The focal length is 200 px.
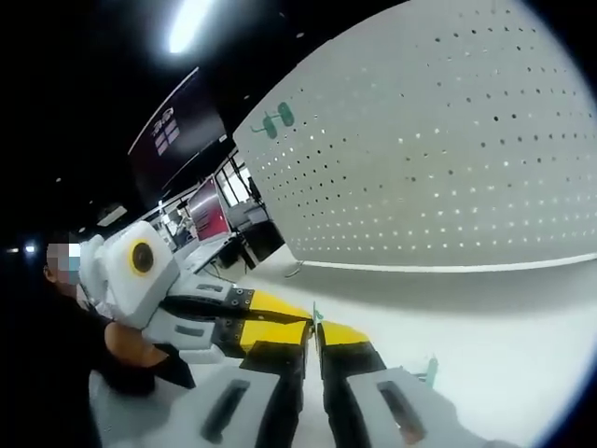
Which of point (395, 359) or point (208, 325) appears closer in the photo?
point (208, 325)

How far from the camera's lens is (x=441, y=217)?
22.1cm

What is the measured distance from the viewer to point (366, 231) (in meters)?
0.319

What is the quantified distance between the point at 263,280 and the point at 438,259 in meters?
0.432

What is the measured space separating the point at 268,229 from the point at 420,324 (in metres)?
2.578

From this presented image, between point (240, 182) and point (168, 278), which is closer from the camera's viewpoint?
point (168, 278)

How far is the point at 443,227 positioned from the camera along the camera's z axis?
0.224 metres

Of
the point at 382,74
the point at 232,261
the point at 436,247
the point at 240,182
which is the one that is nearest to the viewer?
the point at 382,74

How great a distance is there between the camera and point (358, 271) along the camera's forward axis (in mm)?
372

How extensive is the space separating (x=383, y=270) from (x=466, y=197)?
198 millimetres

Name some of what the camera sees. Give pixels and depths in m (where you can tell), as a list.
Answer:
- plate (448, 149): 0.172 m
- hook (315, 315)
- white tabletop (504, 317)

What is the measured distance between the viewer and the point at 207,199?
0.715 meters

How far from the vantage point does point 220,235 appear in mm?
727

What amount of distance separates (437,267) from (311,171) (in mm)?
264

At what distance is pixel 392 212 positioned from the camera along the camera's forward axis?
26.8 centimetres

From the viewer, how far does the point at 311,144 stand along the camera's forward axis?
29.3 centimetres

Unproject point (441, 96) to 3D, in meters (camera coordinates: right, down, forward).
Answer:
(0.142, -0.145, 0.142)

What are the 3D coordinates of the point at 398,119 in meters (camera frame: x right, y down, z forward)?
(0.105, -0.131, 0.192)
